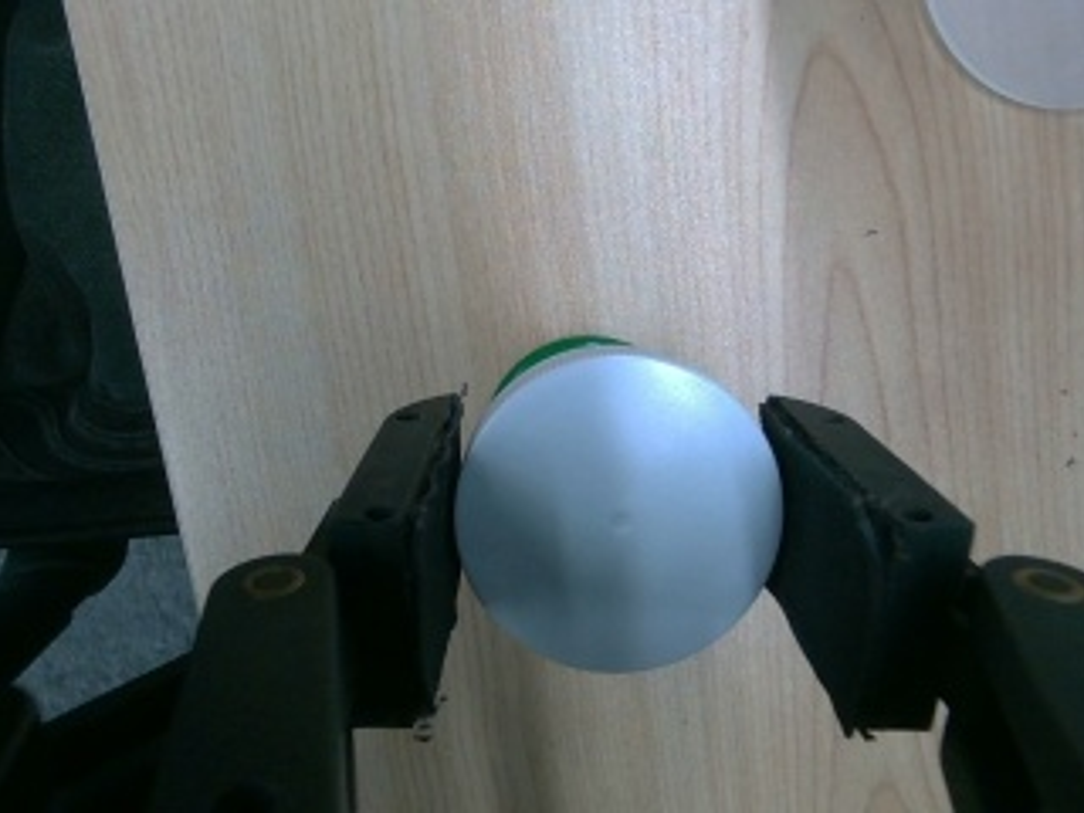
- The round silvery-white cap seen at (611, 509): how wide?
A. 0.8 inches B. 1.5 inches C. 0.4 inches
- B. 1.5 inches
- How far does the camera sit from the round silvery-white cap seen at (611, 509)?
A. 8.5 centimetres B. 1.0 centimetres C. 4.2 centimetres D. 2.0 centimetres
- A. 8.5 centimetres
